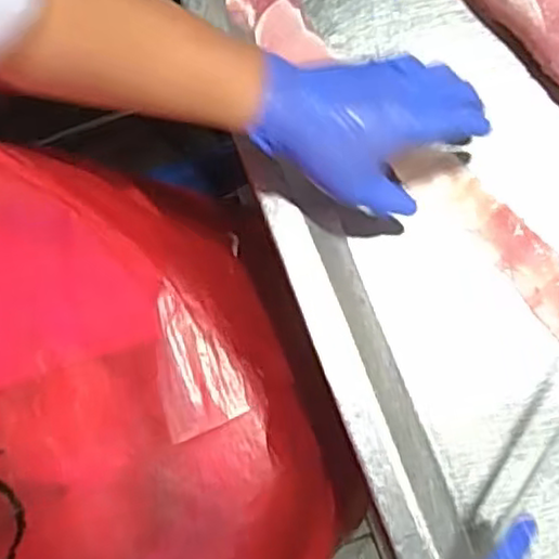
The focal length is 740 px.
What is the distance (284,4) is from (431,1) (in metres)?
0.119

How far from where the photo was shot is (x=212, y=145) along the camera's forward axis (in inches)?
44.81

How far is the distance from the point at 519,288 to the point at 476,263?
0.036 meters

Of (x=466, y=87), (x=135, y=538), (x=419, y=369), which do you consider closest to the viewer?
(x=135, y=538)

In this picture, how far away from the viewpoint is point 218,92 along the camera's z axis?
425 millimetres

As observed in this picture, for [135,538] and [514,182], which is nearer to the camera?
[135,538]

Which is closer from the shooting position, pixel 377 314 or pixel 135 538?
pixel 135 538

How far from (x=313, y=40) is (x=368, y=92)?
0.407 ft

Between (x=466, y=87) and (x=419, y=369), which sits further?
(x=419, y=369)

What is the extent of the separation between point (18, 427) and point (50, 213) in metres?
0.099

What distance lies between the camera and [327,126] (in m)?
0.459

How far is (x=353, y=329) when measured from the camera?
1.786 feet

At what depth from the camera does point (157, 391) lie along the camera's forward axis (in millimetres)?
338

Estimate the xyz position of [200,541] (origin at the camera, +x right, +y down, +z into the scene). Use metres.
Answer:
(-0.032, 0.110, 0.341)

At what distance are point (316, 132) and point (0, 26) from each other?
0.187m

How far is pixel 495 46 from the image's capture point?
55.2cm

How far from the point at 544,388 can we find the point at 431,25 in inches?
11.46

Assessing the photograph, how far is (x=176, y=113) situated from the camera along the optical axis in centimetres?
43.7

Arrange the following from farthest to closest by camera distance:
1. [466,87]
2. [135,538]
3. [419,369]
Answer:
1. [419,369]
2. [466,87]
3. [135,538]

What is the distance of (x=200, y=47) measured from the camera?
416 millimetres

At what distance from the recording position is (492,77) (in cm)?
55.1

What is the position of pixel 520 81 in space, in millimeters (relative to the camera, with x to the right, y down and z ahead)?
(189, -155, 550)

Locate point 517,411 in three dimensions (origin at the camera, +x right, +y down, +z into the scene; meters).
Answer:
(0.171, 0.093, 0.528)
